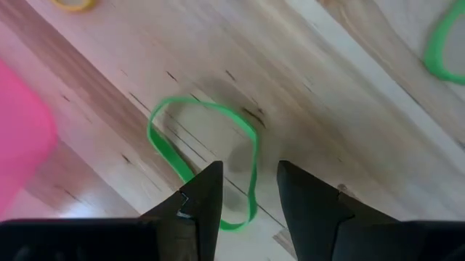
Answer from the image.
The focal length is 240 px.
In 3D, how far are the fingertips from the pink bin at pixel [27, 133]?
12.6 cm
